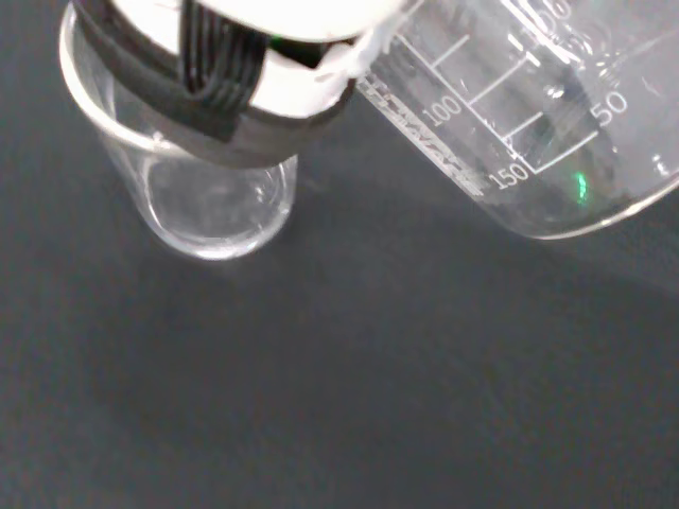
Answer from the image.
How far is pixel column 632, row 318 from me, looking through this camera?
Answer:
278 millimetres
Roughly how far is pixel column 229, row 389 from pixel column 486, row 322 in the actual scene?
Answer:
108 millimetres
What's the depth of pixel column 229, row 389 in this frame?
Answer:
251 millimetres
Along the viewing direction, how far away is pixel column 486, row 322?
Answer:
270 millimetres
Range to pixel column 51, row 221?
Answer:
263 millimetres
